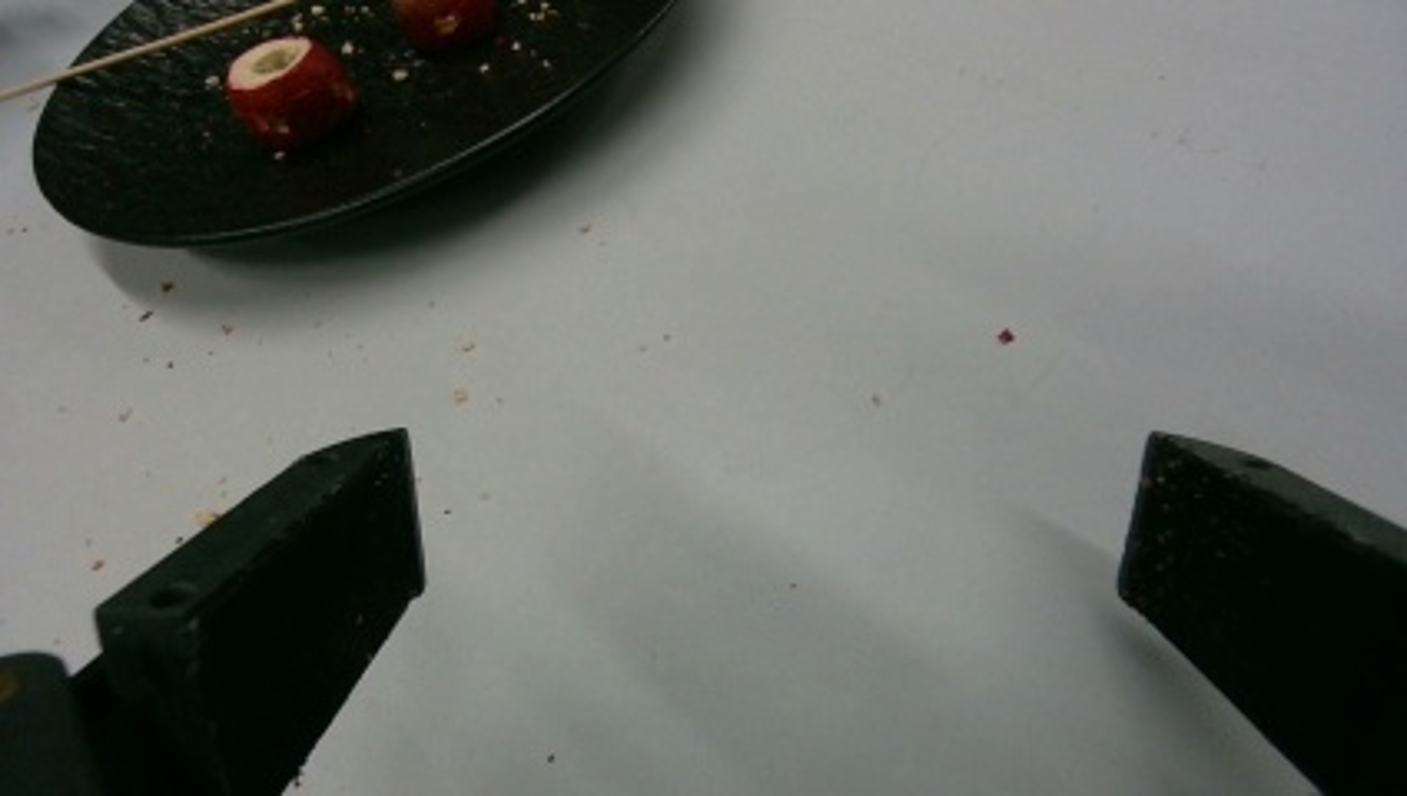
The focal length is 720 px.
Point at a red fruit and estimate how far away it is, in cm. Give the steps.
Pixel: (290, 91)
Endpoints: (240, 116), (341, 65)
Size in the image = √((341 − 240)² + (116 − 65)²) = 113 px
True size ≈ 2.9 cm
Depth = focal length × true size ÷ size in the image = 720 × 2.9 ÷ 113 = 18.5 cm
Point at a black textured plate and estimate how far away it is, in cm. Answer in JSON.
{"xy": [154, 170], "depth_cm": 19.8}
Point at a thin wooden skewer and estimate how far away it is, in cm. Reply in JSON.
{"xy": [177, 38], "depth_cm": 24.3}
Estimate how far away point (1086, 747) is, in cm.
9.3
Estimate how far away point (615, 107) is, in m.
0.197
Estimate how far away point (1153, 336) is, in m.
0.124
